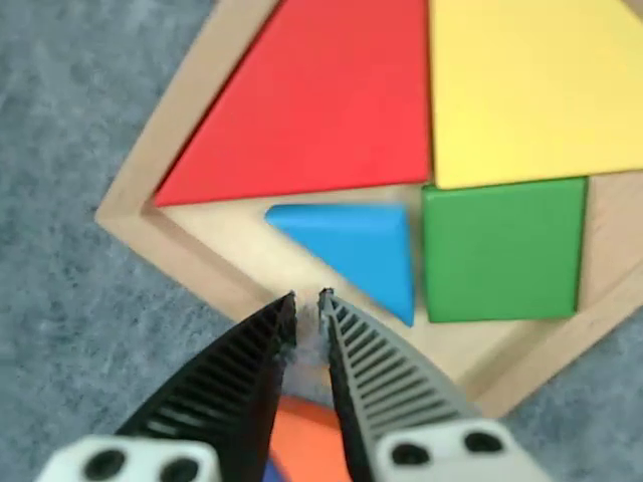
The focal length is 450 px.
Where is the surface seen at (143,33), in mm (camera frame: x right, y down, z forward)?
(-43, -49, 109)

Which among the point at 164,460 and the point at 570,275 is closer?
the point at 164,460

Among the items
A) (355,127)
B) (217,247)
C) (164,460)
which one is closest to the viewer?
(164,460)

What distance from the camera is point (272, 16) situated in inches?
3.84

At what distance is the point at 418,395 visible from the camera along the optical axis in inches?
3.43

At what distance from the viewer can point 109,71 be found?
4.45 inches

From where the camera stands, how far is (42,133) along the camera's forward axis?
0.120 m

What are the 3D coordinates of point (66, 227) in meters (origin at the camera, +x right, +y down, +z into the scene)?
(-0.072, -0.003, 0.129)

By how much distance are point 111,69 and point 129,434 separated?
0.279 ft

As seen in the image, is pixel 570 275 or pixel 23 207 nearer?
pixel 570 275

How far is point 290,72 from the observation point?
0.327ft

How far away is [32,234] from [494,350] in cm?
13.4

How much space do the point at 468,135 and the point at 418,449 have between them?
0.064 meters

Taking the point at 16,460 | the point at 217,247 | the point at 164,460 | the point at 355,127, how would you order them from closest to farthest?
the point at 164,460, the point at 355,127, the point at 217,247, the point at 16,460

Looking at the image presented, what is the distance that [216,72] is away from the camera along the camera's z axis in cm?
10.2

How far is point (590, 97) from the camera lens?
3.70 inches

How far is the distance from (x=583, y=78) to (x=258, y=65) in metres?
0.068

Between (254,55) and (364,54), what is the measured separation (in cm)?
2.4

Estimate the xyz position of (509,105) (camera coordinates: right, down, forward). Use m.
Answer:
(0.040, -0.028, 0.096)

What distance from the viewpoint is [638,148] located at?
9.6 cm

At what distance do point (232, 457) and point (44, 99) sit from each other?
0.100 meters

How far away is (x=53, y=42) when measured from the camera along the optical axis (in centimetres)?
11.2

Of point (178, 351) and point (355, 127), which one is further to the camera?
point (178, 351)
